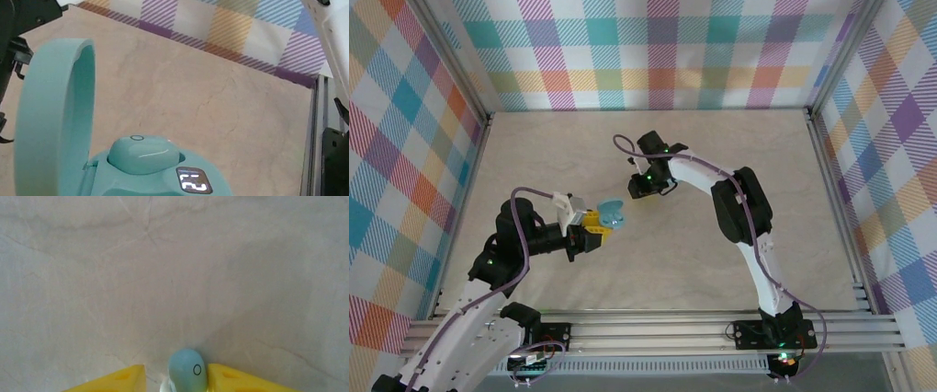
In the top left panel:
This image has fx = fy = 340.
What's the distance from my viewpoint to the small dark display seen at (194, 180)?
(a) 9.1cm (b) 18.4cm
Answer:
(a) 9.1cm
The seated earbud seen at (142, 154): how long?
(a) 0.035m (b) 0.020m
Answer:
(b) 0.020m
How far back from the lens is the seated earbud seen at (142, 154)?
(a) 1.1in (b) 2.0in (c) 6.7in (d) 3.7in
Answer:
(d) 3.7in
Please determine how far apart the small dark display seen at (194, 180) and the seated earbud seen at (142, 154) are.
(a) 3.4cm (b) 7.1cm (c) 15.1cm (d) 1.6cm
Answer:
(d) 1.6cm
